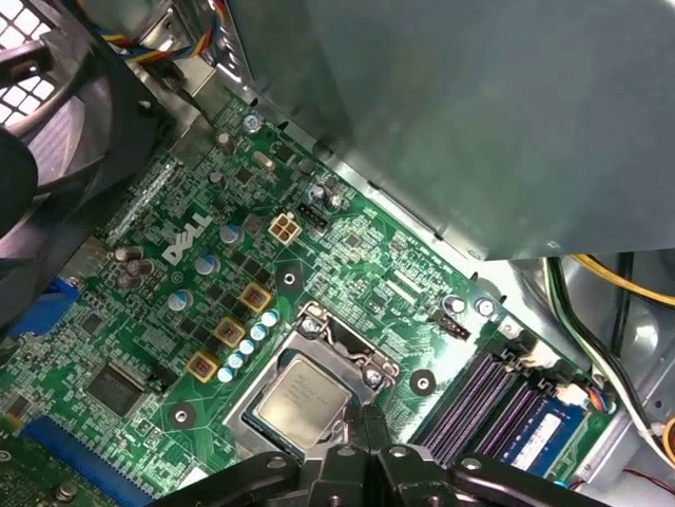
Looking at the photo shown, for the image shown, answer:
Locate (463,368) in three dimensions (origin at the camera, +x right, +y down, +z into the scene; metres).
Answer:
(0.057, 0.049, 0.188)

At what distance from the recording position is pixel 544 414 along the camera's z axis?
17.3 centimetres

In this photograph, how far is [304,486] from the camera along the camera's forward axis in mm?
99

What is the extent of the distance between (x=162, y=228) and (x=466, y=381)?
0.494 ft

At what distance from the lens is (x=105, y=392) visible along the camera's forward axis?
0.176 meters

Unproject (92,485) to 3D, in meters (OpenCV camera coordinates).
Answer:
(-0.098, 0.090, 0.165)

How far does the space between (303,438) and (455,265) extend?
0.339 ft

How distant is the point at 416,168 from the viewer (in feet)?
0.478

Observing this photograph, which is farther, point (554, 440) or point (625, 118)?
point (554, 440)

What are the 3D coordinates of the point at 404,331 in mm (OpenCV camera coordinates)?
(30, 32, 187)

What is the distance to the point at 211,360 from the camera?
0.174m

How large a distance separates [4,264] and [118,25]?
8.3cm

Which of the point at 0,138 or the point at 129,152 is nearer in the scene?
the point at 0,138

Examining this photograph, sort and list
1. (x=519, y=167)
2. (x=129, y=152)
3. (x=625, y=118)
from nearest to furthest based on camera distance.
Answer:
(x=625, y=118) < (x=519, y=167) < (x=129, y=152)

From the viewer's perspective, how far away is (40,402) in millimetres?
177

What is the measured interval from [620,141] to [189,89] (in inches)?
5.68

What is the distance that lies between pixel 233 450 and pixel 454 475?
0.112 meters

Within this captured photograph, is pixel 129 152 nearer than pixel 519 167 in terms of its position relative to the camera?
No

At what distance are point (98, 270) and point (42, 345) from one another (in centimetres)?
4.0

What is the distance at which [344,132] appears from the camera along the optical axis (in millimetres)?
162

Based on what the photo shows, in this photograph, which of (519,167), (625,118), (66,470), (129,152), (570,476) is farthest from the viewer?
(570,476)

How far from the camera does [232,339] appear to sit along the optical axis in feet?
0.579

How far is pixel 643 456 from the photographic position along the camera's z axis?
0.200 meters
